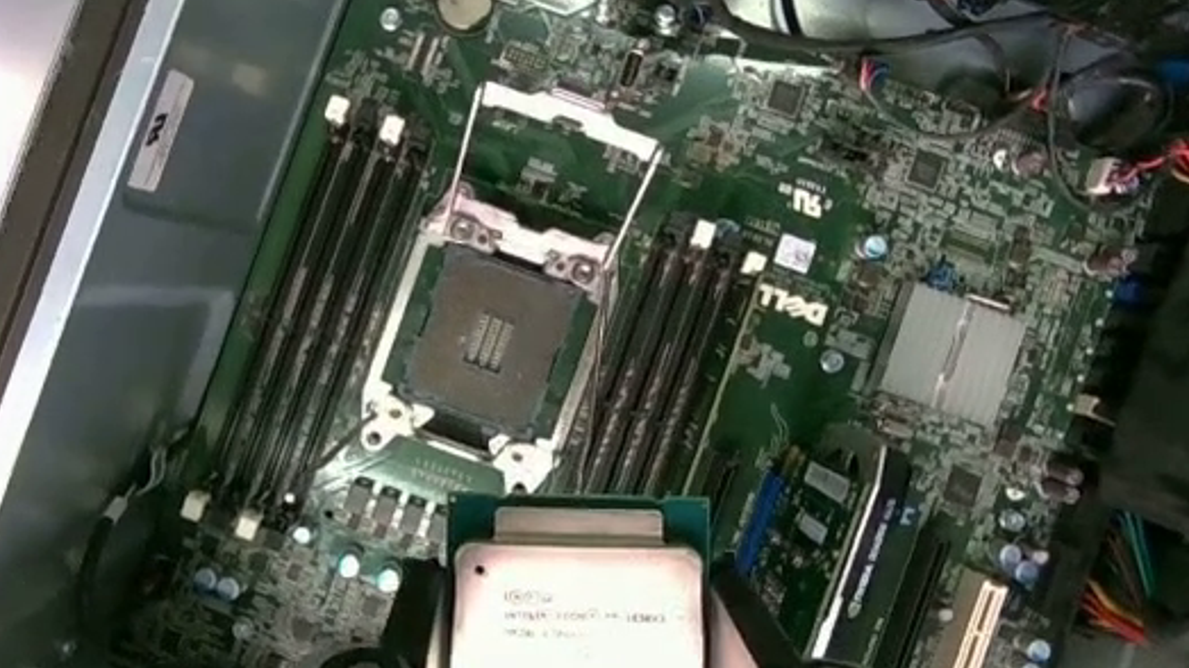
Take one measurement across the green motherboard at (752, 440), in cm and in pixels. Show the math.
Real size ≈ 31.0 cm
Edges: (253, 272), (1054, 542)
Size in the image = √((1054 - 253)² + (542 - 272)²) = 845 px
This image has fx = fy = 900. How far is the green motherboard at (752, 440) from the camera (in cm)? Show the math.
Distance = focal length · real size / size in the image = 900 · 31.0 / 845 = 33.0 cm
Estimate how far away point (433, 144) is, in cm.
32.9
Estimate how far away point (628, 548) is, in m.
0.147
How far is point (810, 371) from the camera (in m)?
0.330
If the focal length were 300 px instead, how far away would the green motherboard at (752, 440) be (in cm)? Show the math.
Distance = focal length · real size / size in the image = 300 · 31.0 / 845 = 11.0 cm
